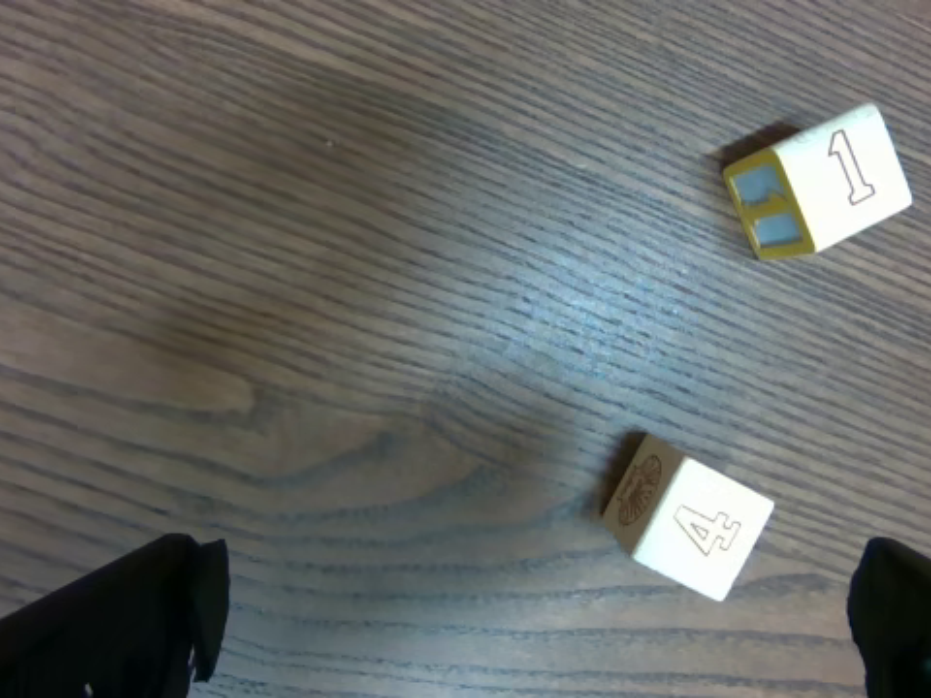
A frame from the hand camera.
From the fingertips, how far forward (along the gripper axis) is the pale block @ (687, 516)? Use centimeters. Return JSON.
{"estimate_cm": 5.7}
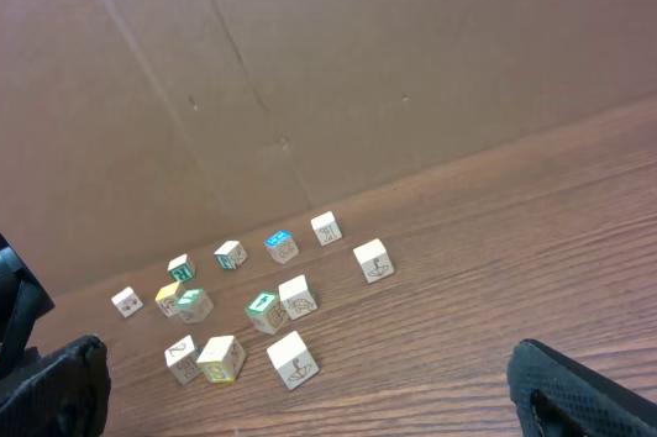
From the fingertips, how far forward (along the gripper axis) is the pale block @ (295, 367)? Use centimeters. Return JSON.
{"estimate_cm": 17.8}
